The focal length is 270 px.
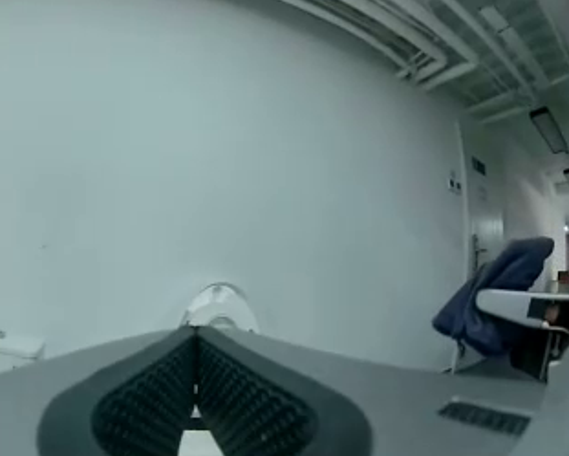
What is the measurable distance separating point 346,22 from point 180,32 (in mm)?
976

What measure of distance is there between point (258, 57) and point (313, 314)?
1.32 m

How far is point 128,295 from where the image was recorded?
93.4 centimetres

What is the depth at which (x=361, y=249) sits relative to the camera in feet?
5.13

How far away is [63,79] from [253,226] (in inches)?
41.40

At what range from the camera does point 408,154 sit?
1.86m

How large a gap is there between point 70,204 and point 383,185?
5.379 feet

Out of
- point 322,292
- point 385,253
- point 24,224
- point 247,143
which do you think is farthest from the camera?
point 385,253

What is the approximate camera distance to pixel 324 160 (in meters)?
1.46

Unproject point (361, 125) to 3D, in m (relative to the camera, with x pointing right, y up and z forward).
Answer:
(0.478, 0.591, 1.633)

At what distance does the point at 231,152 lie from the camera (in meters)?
1.18

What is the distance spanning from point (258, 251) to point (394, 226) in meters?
0.92

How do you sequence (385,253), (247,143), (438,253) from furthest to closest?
(438,253), (385,253), (247,143)

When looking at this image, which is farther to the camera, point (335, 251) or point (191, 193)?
point (335, 251)

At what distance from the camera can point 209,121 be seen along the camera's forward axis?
1127mm

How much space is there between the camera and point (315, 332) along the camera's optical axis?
1.39 metres

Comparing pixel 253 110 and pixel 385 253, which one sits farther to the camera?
pixel 385 253

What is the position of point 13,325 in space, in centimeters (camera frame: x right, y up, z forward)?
(-95.3, -41.3, 68.7)

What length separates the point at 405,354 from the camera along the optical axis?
5.865ft

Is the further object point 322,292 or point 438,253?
point 438,253

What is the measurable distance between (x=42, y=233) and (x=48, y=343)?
432mm

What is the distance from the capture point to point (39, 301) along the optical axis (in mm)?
747

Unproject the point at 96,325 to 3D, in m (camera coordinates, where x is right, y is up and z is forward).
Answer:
(-0.678, -0.396, 0.863)
